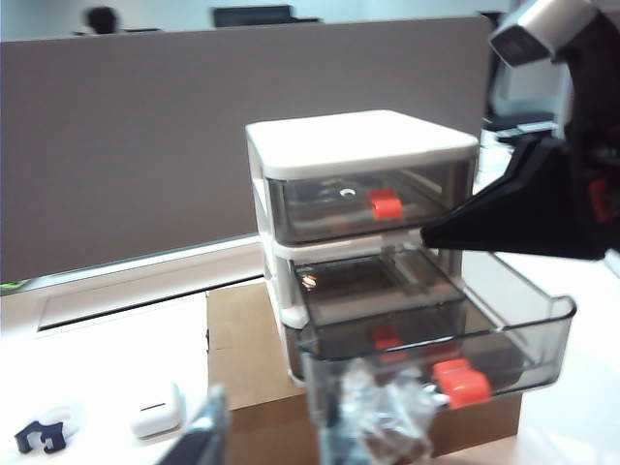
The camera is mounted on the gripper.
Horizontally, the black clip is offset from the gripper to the left.
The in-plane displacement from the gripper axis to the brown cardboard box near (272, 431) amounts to 2.5 cm left and 19.7 cm down.
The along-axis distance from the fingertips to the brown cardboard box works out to 14.2 cm.
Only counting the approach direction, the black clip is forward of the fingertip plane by 18.8 cm.
